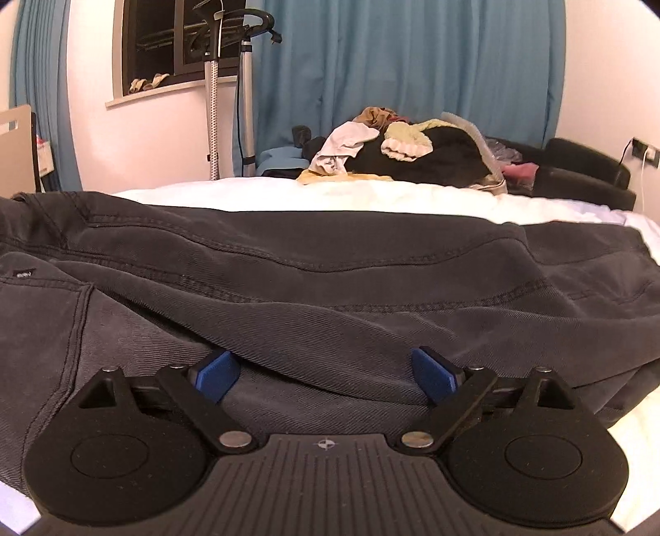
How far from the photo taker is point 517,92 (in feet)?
3.942

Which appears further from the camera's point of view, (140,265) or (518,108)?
(518,108)

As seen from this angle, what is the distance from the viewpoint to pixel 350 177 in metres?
0.923

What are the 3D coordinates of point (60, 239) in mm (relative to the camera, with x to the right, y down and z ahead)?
(-215, -31, 183)

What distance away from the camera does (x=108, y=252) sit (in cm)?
18.5

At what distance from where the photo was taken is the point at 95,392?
7.2 centimetres

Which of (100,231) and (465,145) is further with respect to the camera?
(465,145)

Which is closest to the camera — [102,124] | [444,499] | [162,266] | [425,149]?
[444,499]

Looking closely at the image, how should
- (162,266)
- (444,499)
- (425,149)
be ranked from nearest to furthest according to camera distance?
1. (444,499)
2. (162,266)
3. (425,149)

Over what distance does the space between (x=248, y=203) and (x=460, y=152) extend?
2.940ft

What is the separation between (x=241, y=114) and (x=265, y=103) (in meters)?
0.302

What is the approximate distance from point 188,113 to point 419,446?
1495mm

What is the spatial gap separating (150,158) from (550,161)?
2070mm

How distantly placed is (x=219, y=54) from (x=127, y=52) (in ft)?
2.579

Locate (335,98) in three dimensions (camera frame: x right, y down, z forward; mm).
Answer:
(46, -783, 1194)

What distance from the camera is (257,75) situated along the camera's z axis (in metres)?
1.066

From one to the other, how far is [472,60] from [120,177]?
180.9 cm

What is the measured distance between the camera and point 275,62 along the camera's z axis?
1.053 metres

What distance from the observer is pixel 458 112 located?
1242 millimetres

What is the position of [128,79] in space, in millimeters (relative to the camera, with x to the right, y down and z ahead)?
(-993, -1001, 1084)

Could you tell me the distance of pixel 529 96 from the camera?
3.958 ft

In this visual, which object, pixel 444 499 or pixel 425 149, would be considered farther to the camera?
pixel 425 149

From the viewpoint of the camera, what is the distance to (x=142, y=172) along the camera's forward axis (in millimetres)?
1270
